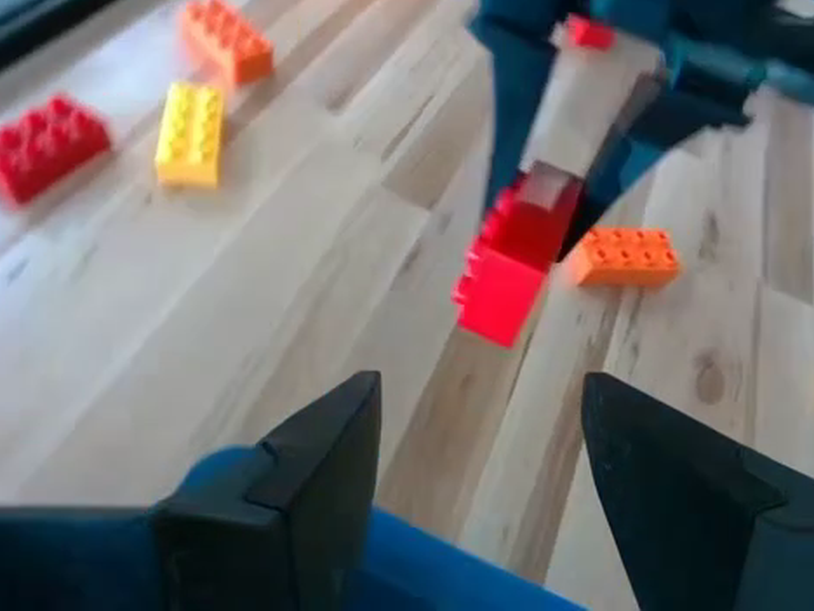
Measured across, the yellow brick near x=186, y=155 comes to 3.2 centimeters.
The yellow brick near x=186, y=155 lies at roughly 31.7 centimeters from the camera.
